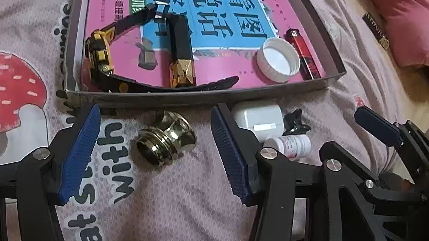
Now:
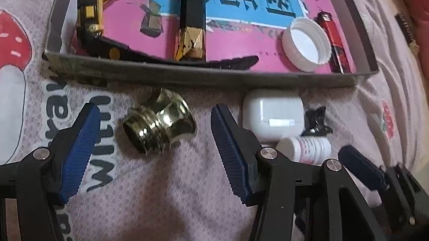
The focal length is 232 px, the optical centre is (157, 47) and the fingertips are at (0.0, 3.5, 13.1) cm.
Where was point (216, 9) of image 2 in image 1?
[198, 40]
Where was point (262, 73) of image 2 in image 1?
[242, 89]
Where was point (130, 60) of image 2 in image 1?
[137, 91]
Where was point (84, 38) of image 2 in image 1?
[98, 77]
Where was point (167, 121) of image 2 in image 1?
[174, 136]
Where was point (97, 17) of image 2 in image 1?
[107, 59]
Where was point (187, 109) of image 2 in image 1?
[187, 125]
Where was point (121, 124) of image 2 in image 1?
[135, 144]
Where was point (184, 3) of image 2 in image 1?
[173, 39]
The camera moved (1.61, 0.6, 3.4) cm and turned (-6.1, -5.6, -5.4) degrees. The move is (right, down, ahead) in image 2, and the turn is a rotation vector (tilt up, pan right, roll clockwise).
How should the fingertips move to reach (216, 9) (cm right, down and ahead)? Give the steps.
Same point in image 1: (198, 40)
Lens distortion: too large to triangulate
Depth by eye ~ 19.3 cm
Right of the camera ~ 5.1 cm
Down from the camera ~ -3.2 cm
From the fingertips = (right, down, depth) - fingertips = (5.1, -3.2, 19.3) - (0.0, 3.5, 13.1) = (5.1, -6.7, 6.2) cm
Between the fingers? no
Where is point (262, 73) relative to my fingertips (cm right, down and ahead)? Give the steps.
Same point in image 1: (242, 89)
Lens distortion: too large to triangulate
Depth by eye ~ 14.1 cm
Right of the camera ~ 6.9 cm
Down from the camera ~ 1.7 cm
From the fingertips = (right, down, depth) - fingertips = (6.9, 1.7, 14.1) - (0.0, 3.5, 13.1) = (6.9, -1.8, 1.0) cm
Between the fingers? no
